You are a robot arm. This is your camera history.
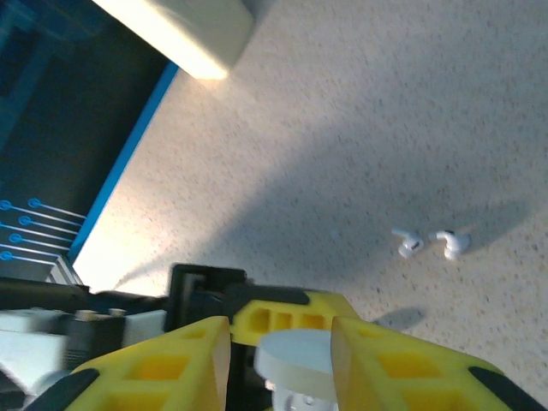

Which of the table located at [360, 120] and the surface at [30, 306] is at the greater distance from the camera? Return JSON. {"value": "table located at [360, 120]"}
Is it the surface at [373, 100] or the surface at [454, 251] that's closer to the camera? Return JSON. {"value": "surface at [454, 251]"}
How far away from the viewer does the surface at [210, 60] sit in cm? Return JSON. {"value_cm": 51.3}
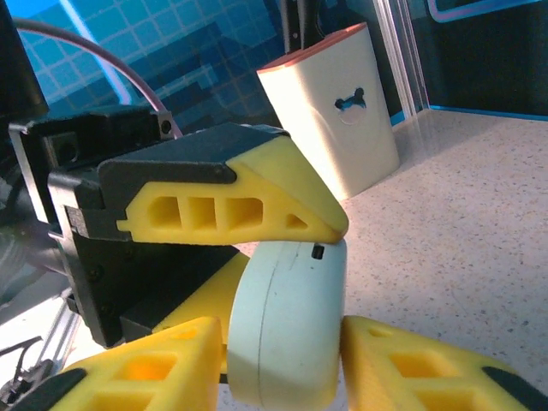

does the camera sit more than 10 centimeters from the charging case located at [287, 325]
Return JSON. {"value": false}
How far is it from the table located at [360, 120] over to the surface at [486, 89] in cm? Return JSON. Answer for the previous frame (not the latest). {"value_cm": 12.1}
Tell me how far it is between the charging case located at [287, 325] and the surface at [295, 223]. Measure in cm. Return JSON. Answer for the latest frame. {"value_cm": 2.8}
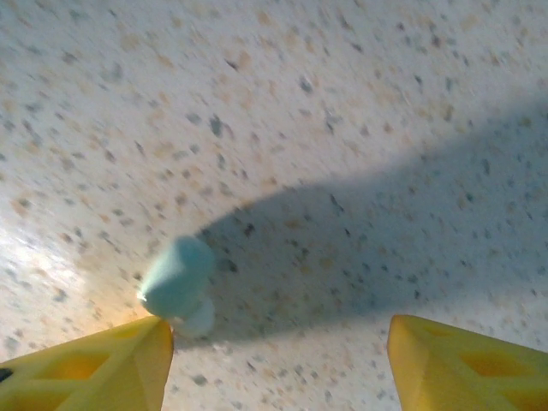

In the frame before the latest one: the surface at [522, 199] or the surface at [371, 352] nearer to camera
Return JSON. {"value": "surface at [371, 352]"}
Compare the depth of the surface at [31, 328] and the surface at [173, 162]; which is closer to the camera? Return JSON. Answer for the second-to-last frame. {"value": "surface at [173, 162]"}
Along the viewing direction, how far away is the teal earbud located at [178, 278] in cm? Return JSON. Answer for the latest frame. {"value_cm": 8.3}
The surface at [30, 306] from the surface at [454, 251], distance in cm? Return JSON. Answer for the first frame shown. {"value_cm": 29.1}
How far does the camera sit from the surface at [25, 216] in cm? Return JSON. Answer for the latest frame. {"value_cm": 8.3}
